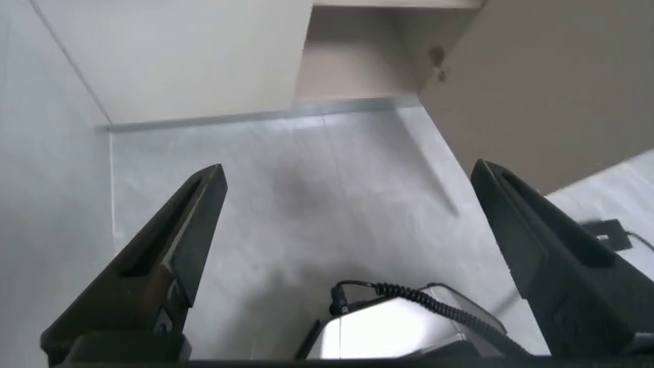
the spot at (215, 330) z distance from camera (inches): 27.6
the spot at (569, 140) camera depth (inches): 22.5
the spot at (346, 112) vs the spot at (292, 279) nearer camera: spot at (292, 279)
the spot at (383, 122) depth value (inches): 39.6
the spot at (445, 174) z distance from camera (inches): 38.9
